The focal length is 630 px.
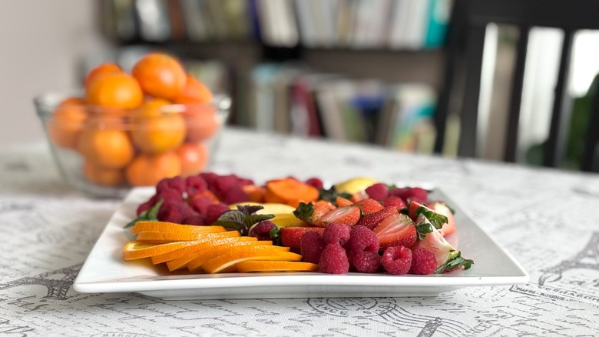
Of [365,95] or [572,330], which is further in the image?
[365,95]

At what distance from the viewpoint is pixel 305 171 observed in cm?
104

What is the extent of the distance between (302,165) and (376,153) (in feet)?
0.56

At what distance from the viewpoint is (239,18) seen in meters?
2.40

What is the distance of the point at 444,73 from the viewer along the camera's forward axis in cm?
214

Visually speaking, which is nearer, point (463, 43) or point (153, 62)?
point (153, 62)

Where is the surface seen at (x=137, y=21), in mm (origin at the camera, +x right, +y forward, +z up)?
(-680, 2646, 613)

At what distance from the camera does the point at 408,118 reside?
6.84 feet

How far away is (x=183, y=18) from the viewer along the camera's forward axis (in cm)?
258

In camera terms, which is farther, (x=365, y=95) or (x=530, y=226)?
(x=365, y=95)

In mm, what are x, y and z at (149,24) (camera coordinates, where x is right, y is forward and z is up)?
(-624, 2625, 598)

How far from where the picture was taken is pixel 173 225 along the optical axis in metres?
0.57

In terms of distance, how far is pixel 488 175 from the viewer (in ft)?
3.43

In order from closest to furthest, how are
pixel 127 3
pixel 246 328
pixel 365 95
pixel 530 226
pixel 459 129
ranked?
pixel 246 328
pixel 530 226
pixel 459 129
pixel 365 95
pixel 127 3

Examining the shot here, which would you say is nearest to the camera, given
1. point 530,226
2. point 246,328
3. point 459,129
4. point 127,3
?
point 246,328

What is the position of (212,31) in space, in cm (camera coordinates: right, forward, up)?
(-35, 252, 54)

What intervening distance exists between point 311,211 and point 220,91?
1943 millimetres

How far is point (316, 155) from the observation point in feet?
3.81

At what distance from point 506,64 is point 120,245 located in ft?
5.74

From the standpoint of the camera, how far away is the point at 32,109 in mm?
2570

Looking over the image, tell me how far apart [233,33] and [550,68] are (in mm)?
1154

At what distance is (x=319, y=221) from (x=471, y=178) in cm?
51

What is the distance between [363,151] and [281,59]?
1415 mm
